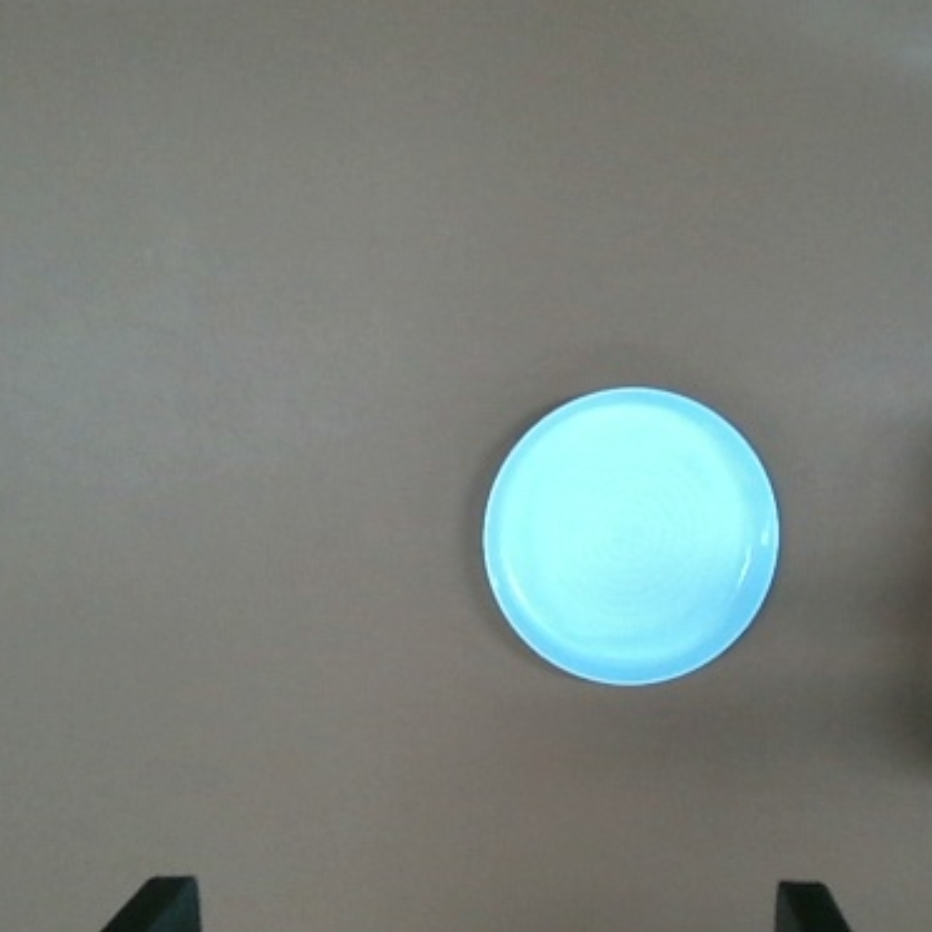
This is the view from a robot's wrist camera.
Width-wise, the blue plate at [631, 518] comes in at 18.6 cm.
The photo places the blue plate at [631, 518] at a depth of 62.1 cm.
